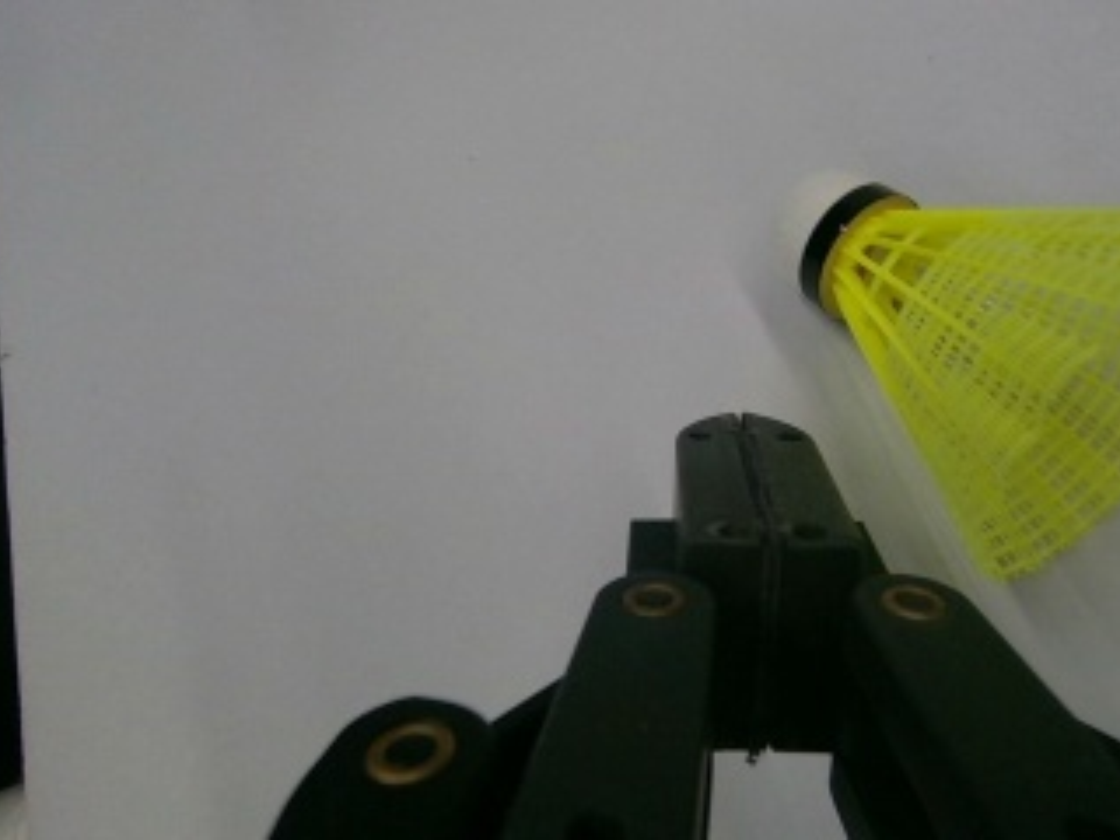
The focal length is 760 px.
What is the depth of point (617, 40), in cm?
20.1
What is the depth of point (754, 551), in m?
0.078
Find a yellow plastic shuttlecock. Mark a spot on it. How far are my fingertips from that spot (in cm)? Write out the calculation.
Where the fingertips would meet: pixel (719, 478), depth ≈ 11.2 cm
Yellow plastic shuttlecock: pixel (1051, 323), depth ≈ 9.8 cm
Ahead = object depth - fingertip depth = 9.8 - 11.2 = -1.4 cm
Right of the fingertips ≈ 4.2 cm
Down from the fingertips ≈ -2.1 cm
Straight-line distance = √(ahead² + right² + down²) = √((-1.4)² + 4.2² + (-2.1)²) = 4.9 cm
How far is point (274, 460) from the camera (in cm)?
16.9
